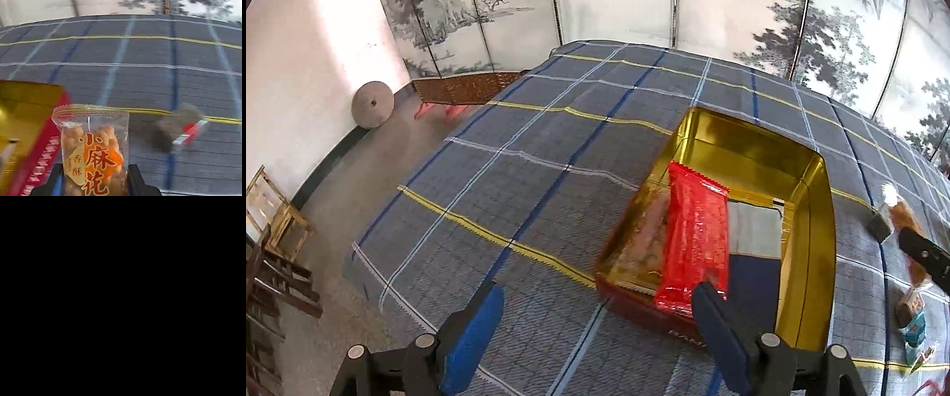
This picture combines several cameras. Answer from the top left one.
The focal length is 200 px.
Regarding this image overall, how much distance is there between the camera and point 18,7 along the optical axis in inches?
38.89

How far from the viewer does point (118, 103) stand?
0.935 feet

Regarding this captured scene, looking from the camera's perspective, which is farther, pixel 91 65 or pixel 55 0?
pixel 55 0

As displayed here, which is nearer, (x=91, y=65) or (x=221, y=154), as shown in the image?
(x=221, y=154)

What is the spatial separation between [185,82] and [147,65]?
0.250ft

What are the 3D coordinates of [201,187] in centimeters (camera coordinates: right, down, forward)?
(8.8, 9.2, 18.6)

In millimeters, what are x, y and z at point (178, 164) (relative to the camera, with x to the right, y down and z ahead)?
(66, 72, 209)

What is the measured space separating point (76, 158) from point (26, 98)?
8.73 inches

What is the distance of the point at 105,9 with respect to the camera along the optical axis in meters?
0.993

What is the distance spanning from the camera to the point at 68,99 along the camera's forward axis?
0.243 meters

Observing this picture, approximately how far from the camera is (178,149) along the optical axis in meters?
0.220

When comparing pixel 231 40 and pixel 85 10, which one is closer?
pixel 231 40

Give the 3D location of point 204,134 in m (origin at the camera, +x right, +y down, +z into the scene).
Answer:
(0.106, 0.044, 0.235)

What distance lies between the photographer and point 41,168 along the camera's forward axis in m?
0.196

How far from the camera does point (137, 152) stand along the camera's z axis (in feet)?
0.738

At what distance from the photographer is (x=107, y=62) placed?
365mm

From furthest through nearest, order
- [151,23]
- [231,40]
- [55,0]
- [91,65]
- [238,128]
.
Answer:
[55,0]
[151,23]
[231,40]
[91,65]
[238,128]

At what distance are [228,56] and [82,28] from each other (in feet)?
1.160

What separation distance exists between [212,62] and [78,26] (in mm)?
351

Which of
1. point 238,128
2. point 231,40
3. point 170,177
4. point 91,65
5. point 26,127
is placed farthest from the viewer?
point 231,40

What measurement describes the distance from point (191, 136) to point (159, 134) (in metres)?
0.038

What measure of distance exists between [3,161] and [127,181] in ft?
0.557

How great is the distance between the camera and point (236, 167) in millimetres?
197
